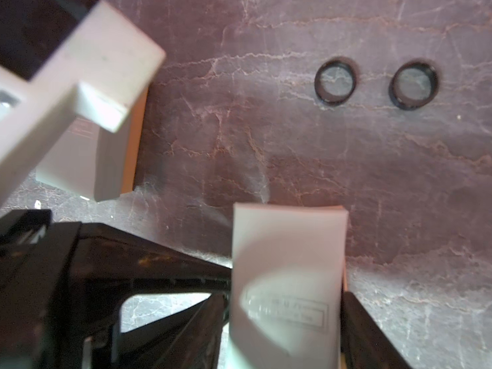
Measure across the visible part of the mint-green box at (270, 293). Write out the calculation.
True size ≈ 4.6 cm
Edge pixels: (231, 292), (341, 297)
Apparent size = √((341 − 231)² + (297 − 292)²) = 110 px
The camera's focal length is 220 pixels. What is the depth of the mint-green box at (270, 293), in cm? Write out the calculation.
Distance = focal length × true size ÷ apparent size = 220 × 4.6 ÷ 110 = 9.2 cm
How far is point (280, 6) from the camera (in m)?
0.137
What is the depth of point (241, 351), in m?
0.094
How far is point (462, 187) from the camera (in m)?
0.122
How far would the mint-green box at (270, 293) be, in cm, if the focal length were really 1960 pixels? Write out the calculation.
Distance = focal length × true size ÷ apparent size = 1960 × 4.6 ÷ 110 = 82.0 cm
